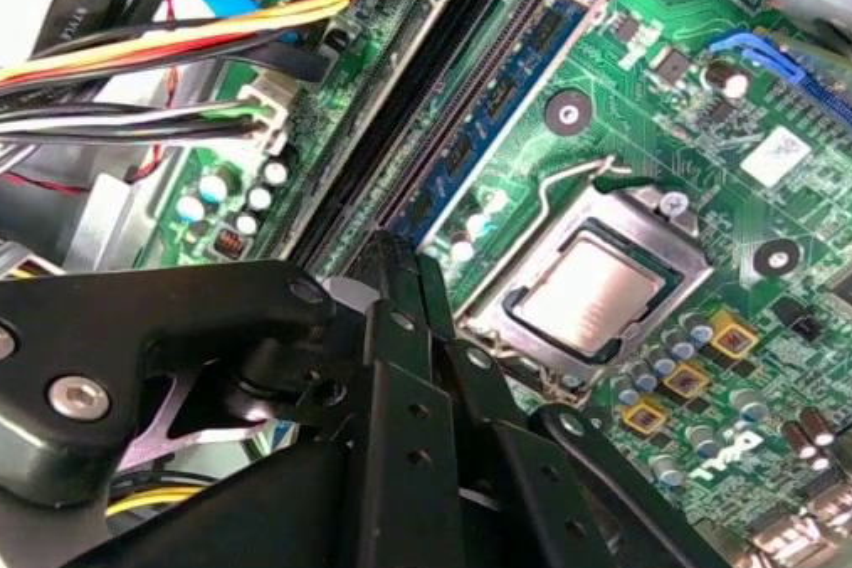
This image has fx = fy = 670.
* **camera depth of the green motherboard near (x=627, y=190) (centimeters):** 17.7
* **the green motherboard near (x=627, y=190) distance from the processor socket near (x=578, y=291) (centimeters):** 3.1
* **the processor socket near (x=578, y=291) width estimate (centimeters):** 5.6
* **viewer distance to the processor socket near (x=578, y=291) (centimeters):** 19.1
